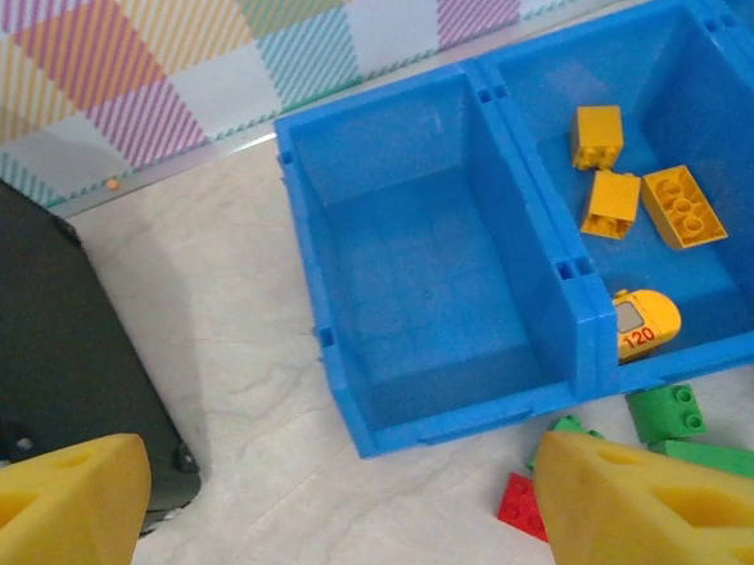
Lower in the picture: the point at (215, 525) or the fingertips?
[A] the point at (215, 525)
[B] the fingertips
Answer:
[A] the point at (215, 525)
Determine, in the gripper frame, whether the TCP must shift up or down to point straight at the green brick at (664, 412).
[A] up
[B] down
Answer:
[B] down
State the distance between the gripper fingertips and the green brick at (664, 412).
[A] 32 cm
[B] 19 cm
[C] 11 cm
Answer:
[A] 32 cm
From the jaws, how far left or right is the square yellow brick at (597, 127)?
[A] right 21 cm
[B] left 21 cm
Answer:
[A] right 21 cm
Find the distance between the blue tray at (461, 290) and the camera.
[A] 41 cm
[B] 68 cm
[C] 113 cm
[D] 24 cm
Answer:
[A] 41 cm
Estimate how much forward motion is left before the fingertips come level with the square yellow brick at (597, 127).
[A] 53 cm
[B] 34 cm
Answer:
[B] 34 cm
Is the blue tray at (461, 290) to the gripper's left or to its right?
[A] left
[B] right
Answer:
[B] right
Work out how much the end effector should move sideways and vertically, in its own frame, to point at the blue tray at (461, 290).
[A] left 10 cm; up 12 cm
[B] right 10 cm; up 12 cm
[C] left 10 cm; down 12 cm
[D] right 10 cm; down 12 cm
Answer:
[D] right 10 cm; down 12 cm
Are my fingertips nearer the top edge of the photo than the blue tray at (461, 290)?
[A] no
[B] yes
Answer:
[A] no
